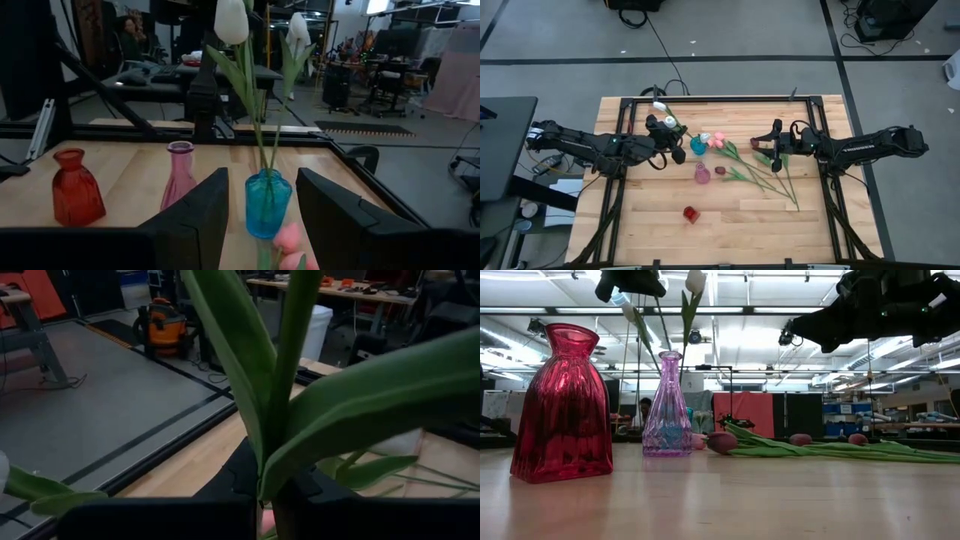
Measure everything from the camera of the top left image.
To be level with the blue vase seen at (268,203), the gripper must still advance 188 mm.
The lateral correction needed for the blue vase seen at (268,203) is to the right.
